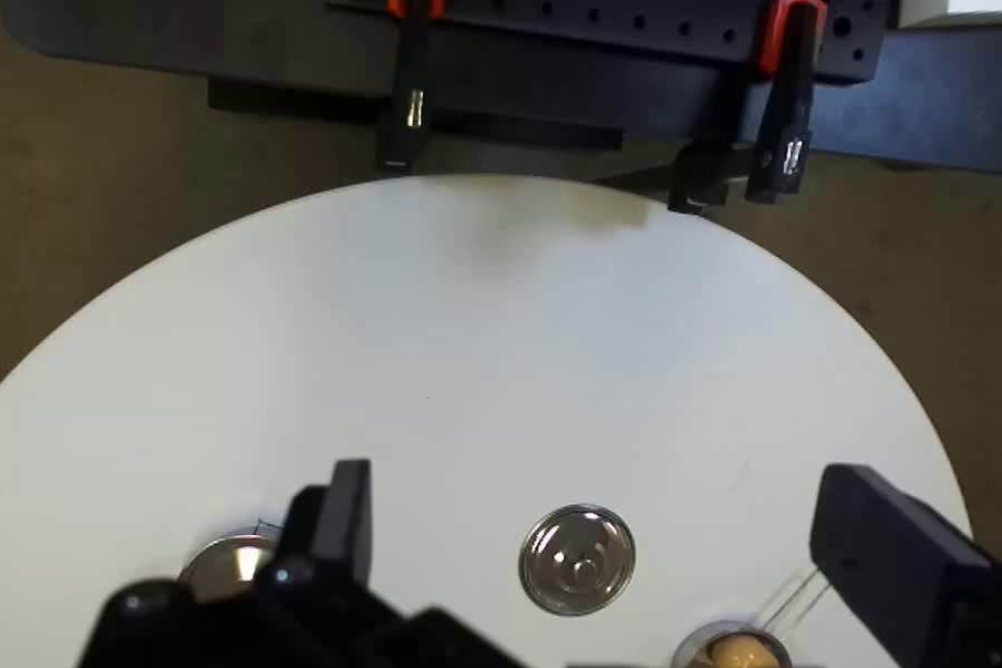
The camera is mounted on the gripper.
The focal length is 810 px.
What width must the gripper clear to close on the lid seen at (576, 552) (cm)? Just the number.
9.2
